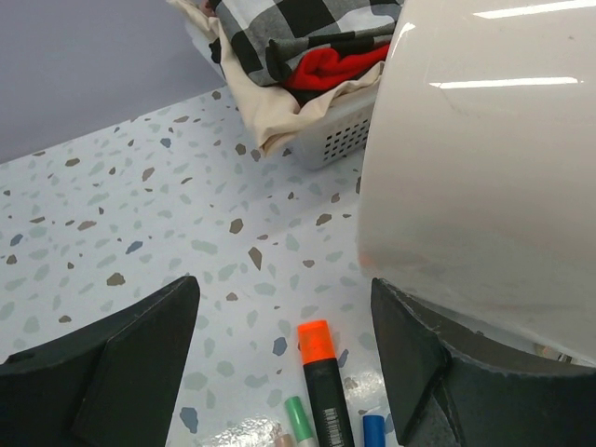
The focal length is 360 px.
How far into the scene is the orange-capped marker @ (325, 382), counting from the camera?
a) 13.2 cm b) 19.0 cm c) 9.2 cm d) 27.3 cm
d) 27.3 cm
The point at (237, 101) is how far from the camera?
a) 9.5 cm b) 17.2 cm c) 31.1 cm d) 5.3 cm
c) 31.1 cm
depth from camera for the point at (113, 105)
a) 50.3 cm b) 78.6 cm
a) 50.3 cm
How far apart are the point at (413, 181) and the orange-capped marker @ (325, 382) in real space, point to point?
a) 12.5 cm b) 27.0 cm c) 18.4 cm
c) 18.4 cm
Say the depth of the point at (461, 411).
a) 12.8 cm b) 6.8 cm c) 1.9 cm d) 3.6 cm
b) 6.8 cm
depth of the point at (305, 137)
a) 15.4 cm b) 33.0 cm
b) 33.0 cm
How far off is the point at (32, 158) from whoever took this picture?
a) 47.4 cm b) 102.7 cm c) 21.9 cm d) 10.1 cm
a) 47.4 cm
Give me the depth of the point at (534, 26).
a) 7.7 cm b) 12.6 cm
b) 12.6 cm
